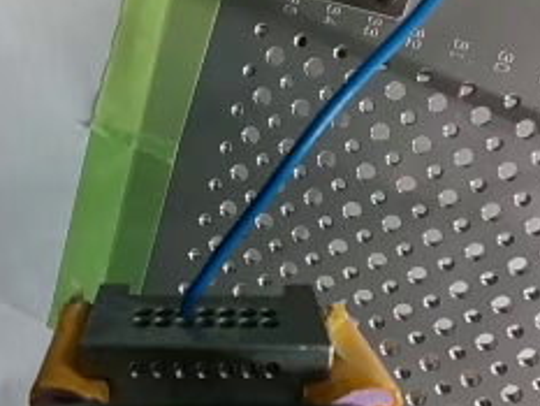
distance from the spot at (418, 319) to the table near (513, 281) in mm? 47 mm
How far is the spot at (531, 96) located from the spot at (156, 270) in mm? 202 mm
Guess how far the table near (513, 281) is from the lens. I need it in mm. 342 mm
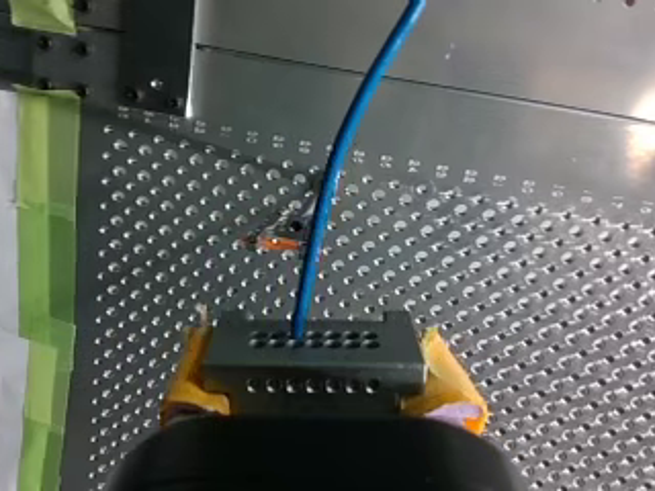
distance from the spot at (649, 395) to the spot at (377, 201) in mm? 252 mm
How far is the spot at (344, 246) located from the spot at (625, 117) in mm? 208 mm
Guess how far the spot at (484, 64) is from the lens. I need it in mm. 419 mm
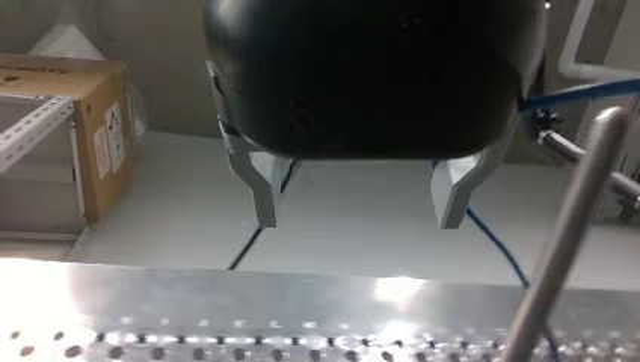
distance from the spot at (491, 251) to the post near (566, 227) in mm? 1618 mm
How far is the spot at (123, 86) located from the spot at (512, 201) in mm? 1731 mm
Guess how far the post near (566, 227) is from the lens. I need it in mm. 170 mm
